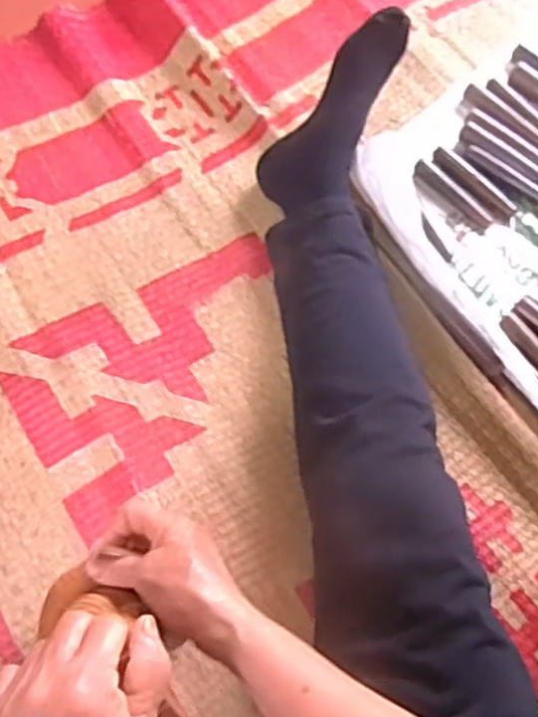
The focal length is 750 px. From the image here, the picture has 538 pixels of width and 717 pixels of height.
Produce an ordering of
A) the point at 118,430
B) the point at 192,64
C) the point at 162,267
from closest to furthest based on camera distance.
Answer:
the point at 118,430 → the point at 162,267 → the point at 192,64

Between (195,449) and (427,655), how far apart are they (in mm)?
274

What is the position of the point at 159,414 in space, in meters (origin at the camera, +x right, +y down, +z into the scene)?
(-0.099, 0.051, 0.679)

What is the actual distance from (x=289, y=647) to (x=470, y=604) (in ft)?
0.433

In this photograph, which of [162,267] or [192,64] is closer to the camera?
[162,267]

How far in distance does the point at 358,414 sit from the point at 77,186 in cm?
40.5

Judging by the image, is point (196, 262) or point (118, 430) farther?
point (196, 262)

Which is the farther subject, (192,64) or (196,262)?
(192,64)

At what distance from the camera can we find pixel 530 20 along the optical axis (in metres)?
0.883

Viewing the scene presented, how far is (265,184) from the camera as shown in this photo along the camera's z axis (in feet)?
2.522

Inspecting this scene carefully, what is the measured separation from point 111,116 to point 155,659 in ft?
1.983

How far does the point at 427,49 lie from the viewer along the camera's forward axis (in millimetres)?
860

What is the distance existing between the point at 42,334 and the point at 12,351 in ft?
0.102

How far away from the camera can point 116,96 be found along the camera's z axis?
32.30 inches

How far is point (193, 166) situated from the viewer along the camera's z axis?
0.791 metres

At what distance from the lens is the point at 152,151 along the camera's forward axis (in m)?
0.798

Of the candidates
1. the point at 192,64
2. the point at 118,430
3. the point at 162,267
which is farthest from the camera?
the point at 192,64

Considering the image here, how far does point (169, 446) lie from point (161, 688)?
0.292 meters

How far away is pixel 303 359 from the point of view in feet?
2.123

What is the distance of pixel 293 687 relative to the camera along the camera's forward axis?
1.393ft

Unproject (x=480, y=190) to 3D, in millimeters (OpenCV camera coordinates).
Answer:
(222, -176, 777)

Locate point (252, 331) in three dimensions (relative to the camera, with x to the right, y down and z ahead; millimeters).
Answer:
(-16, -25, 715)

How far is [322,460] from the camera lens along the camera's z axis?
579mm
